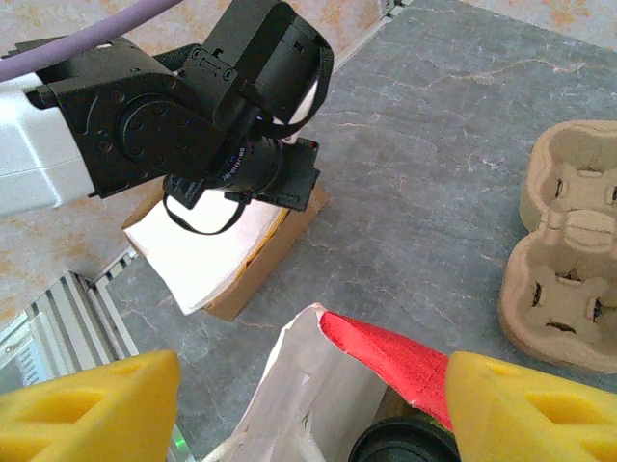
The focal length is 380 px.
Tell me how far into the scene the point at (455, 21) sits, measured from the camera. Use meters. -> Maybe 0.57 m.
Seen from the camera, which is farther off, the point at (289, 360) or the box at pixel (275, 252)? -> It's the box at pixel (275, 252).
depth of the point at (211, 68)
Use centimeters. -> Roughly 22 cm from the viewpoint.
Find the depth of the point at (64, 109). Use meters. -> Roughly 0.16 m.
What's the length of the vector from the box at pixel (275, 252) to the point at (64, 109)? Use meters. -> Roughly 0.33 m in a straight line.
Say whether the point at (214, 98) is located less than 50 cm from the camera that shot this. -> Yep.
